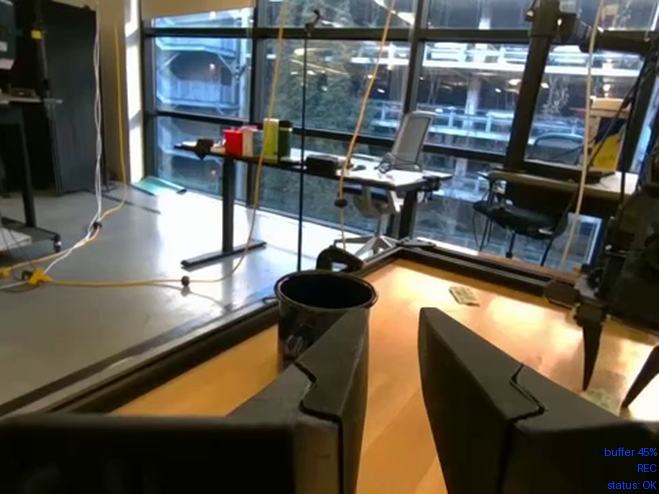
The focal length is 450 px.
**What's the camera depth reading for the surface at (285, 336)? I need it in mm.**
419

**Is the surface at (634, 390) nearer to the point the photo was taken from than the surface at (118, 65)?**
Yes

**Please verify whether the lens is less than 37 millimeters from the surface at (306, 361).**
No

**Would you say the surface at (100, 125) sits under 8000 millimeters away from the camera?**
Yes

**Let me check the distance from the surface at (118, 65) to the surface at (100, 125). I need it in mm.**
542

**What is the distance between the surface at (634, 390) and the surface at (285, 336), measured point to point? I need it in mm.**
356

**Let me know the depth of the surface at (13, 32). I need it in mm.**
2370

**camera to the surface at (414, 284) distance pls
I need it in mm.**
723

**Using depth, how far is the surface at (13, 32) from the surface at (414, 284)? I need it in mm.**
2710

